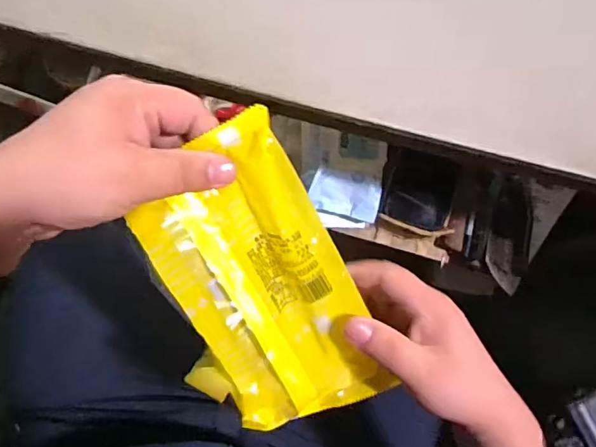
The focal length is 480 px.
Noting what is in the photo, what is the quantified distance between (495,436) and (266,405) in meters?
0.15

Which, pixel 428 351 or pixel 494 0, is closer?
pixel 428 351

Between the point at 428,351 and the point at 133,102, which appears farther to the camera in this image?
the point at 428,351

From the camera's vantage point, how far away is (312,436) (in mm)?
477

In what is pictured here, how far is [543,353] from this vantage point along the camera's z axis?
0.58m

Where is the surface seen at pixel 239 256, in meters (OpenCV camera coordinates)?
(-0.039, 0.022, 0.300)

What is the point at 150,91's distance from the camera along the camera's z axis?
264 millimetres

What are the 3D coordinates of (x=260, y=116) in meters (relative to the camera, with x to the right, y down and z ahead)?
(-0.023, -0.058, 0.275)

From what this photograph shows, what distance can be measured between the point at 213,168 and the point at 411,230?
0.35 m

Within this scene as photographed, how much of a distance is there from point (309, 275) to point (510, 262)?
0.40 meters

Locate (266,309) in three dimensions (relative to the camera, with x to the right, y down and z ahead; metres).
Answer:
(-0.022, 0.058, 0.310)

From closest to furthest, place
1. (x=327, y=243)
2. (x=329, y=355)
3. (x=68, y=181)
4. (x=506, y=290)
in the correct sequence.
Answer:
(x=68, y=181) → (x=327, y=243) → (x=329, y=355) → (x=506, y=290)

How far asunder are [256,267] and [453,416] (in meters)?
0.17

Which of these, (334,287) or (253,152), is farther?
(334,287)

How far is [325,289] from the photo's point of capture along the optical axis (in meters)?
0.31

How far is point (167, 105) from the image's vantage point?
268mm

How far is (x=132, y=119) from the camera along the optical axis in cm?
25.4

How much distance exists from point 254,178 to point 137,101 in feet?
0.25

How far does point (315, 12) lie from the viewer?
0.49 metres

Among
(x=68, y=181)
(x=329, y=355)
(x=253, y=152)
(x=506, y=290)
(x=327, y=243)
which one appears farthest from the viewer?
(x=506, y=290)

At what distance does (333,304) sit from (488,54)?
0.907ft

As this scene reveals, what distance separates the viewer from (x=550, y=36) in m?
0.44

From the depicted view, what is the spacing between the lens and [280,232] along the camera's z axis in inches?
11.42
